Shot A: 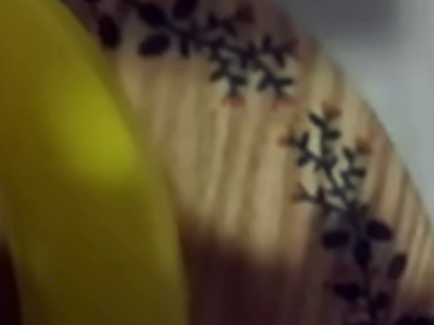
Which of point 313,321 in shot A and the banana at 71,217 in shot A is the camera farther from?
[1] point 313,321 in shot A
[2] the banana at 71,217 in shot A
1
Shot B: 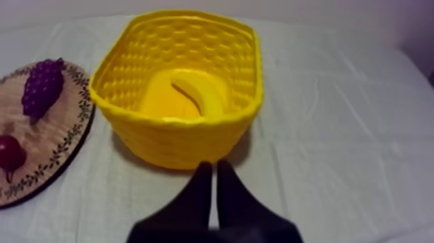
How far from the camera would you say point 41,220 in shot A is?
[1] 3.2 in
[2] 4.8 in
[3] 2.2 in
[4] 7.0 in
2
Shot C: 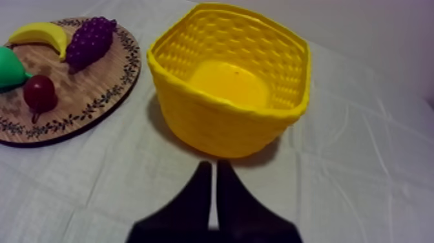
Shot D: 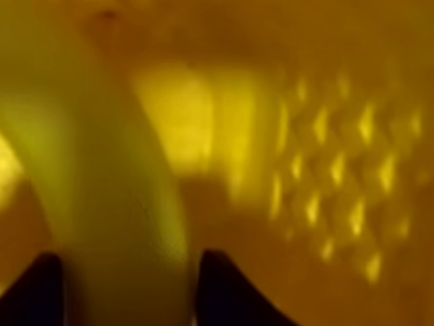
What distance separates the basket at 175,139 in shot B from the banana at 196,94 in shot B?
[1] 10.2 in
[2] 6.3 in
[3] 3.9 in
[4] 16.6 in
2
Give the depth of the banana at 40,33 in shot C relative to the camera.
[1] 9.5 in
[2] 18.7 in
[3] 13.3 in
3
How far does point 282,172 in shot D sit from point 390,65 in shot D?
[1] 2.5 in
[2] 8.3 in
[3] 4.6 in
1
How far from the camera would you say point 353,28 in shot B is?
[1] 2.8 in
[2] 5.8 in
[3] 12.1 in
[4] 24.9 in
4
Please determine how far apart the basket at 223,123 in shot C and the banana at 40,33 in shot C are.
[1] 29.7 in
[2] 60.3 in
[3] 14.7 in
3
